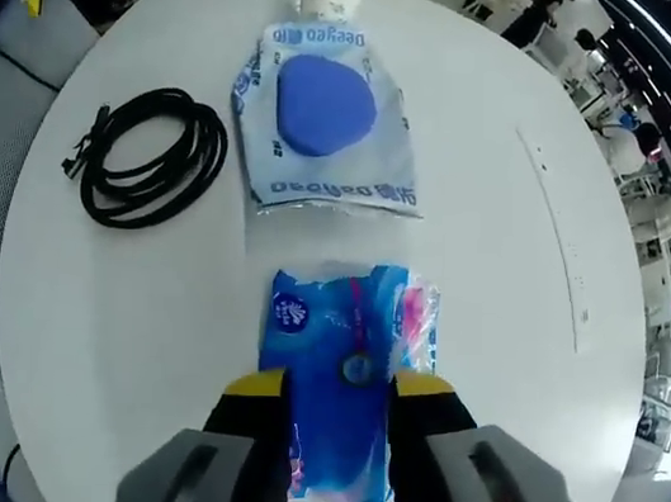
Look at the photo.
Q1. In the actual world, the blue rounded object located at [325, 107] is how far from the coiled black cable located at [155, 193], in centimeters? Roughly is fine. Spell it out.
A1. Thirteen centimetres

